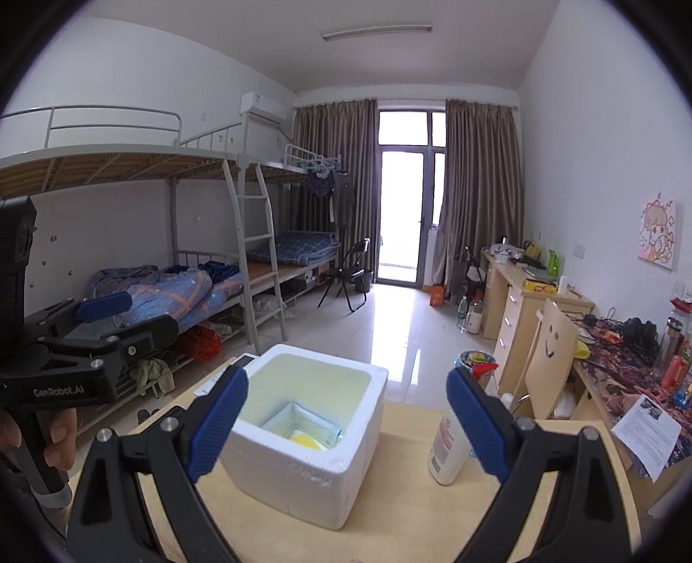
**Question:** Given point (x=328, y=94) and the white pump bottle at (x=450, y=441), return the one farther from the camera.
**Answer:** Point (x=328, y=94)

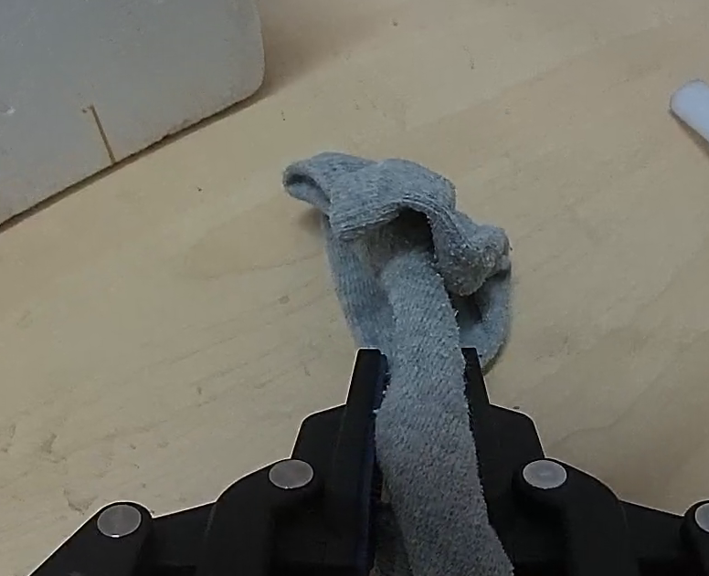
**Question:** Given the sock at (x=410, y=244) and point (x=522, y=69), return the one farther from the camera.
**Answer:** Point (x=522, y=69)

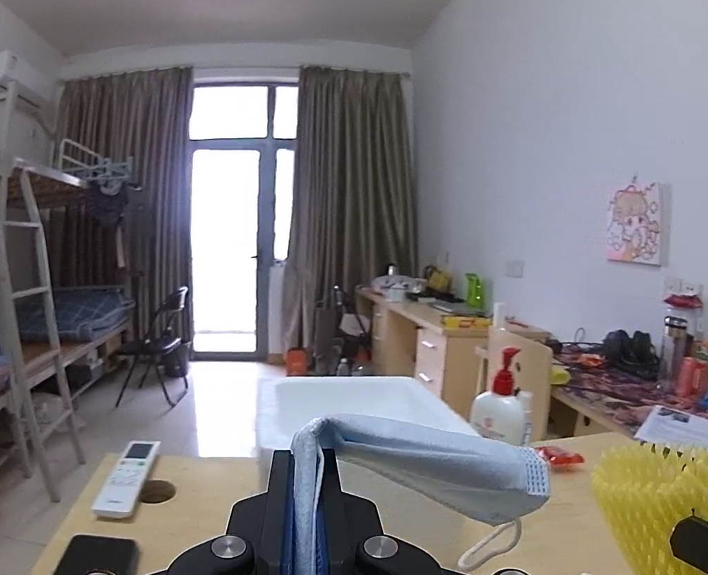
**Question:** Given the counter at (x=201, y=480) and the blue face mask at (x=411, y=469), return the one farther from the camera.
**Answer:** The counter

